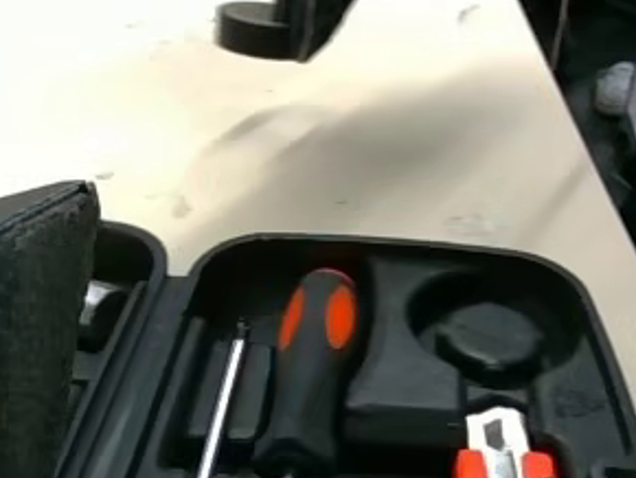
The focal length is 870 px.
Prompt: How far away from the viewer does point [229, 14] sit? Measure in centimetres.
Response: approx. 42.0 cm

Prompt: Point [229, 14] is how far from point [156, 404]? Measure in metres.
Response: approx. 0.231 m

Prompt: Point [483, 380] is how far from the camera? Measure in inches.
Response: approx. 11.1 in

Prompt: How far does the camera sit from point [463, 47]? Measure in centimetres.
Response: approx. 60.8 cm

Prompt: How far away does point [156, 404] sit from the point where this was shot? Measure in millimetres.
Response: approx. 250 mm

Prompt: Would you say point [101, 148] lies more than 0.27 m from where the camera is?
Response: yes

